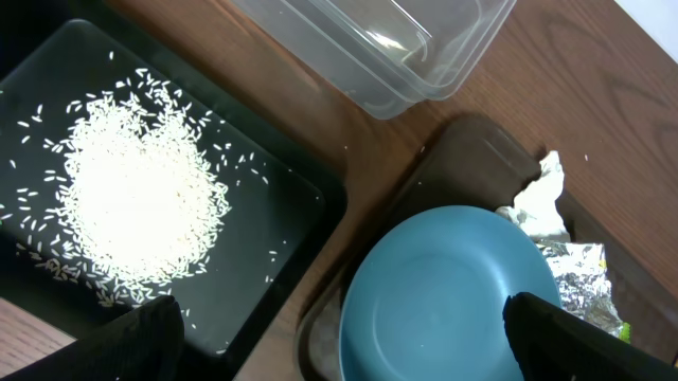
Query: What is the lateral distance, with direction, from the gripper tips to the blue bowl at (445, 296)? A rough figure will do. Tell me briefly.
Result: From here, 96 millimeters to the right.
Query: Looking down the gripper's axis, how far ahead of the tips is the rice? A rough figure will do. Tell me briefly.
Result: The rice: 159 millimeters.
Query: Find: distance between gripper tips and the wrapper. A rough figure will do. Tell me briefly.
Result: Around 308 millimeters, I'd say.
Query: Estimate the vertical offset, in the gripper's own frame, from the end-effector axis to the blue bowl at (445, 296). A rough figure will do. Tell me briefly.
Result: The gripper should go 155 millimeters down.
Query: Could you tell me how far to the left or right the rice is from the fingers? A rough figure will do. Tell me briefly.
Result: I'd say 158 millimeters to the left.
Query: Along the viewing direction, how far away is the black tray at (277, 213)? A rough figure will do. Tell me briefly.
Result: It's 288 millimeters away.
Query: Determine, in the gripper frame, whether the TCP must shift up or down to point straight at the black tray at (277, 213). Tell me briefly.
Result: It's down in the gripper's frame.
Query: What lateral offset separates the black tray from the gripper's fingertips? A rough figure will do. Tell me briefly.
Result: 54 millimeters to the left, approximately.
